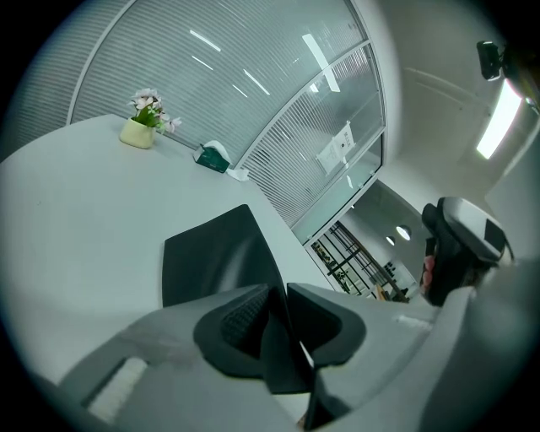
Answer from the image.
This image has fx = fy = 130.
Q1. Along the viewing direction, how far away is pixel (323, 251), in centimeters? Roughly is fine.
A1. ~243 centimeters

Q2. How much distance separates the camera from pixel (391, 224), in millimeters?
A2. ~3313 millimeters

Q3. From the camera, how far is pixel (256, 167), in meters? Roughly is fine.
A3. ~0.85 meters

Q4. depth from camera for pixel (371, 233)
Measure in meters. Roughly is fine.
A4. ~3.70 meters

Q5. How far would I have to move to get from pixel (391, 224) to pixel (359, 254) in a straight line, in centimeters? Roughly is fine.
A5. ~271 centimeters

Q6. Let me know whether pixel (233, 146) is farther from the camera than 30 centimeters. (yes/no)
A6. Yes

